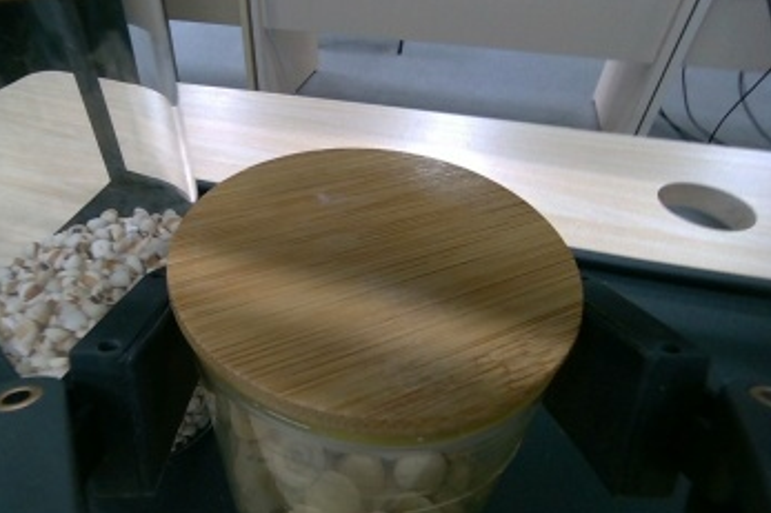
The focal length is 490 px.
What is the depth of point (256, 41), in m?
1.774
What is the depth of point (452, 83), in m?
2.149
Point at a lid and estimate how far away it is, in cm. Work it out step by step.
Position in the image: (372, 292)
Endpoints: (172, 281), (578, 308)
Size in pixels = √((578 - 172)² + (308 - 281)²) = 407 px
Real size ≈ 6.5 cm
Distance = focal length × real size / size in pixels = 490 × 6.5 / 407 = 7.8 cm
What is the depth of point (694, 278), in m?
0.275
